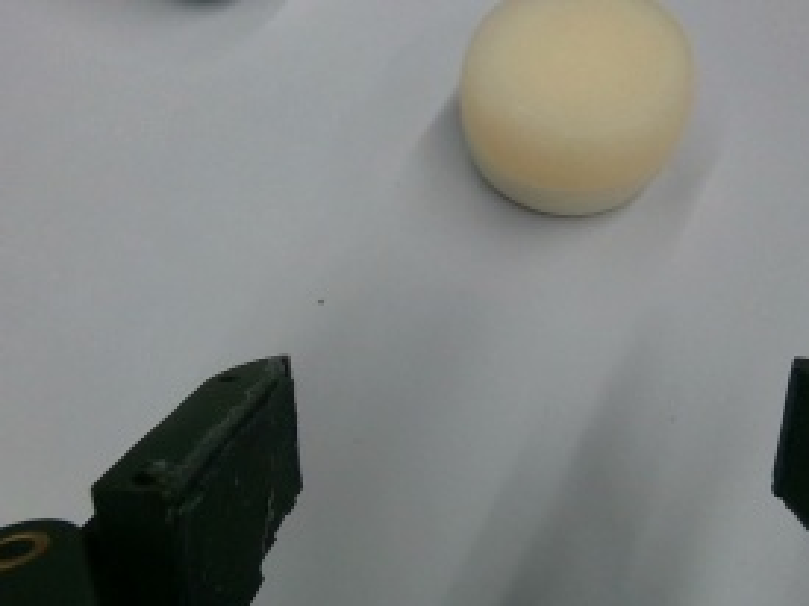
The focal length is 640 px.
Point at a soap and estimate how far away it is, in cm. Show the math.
Pixel: (575, 98)
Edge pixels: (460, 108), (689, 108)
Apparent span = 689 − 460 = 229 px
True span ≈ 6.3 cm
Depth = focal length × true span ÷ apparent span = 640 × 6.3 ÷ 229 = 17.6 cm
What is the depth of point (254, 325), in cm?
18.6
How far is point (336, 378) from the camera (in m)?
0.179
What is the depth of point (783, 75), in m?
0.219
